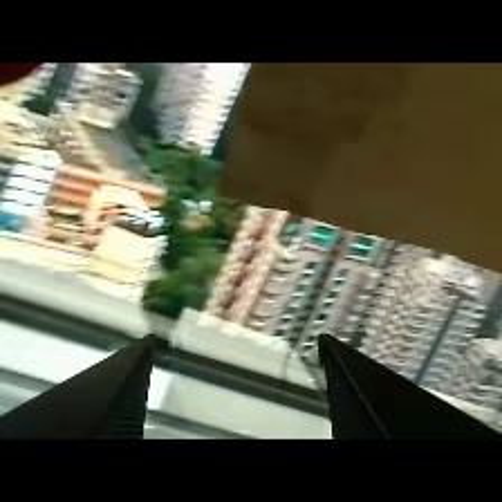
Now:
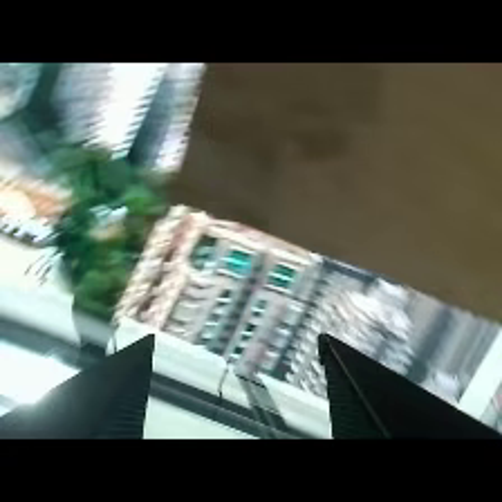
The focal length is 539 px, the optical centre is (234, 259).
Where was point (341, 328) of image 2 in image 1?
[414, 292]
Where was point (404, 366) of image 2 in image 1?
[479, 322]
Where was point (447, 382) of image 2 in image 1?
out of view
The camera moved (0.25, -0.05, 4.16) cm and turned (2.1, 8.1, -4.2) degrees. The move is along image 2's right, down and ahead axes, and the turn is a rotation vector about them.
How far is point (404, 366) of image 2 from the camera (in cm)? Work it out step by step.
In image 1: (479, 322)
Lens distortion: small
Corrected for the turn = (479, 322) rotated by (-2.1, -8.1, 4.2) degrees = (388, 353)
Shift in x = 388 - 404 = -16 px
Pixels from centre = 388 - 234 = 154 px
Depth = (focal length * move right - pixels from centre * move ahead) / shift = (539 * 0.25 - 154 * 4.16) / (-16) = (134.75 - 640.64) / (-16) = -505.89 / (-16) = 31.6 cm
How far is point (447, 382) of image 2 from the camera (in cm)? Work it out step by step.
In image 1: out of view, so can't triangulate
Estimated depth ≈ 32.3 cm
